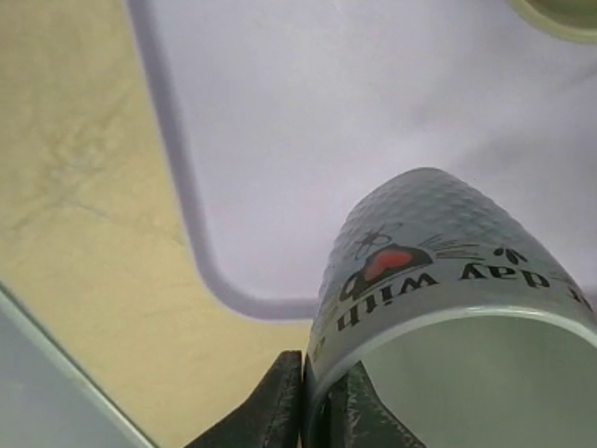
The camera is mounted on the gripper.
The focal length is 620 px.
Seen from the camera, point column 248, row 366 lies at a depth of 0.336m.
Between point column 45, row 160 and point column 163, row 437, the more distant from the lens is point column 163, row 437.
From the lens, point column 569, row 216 is about 0.258m away.
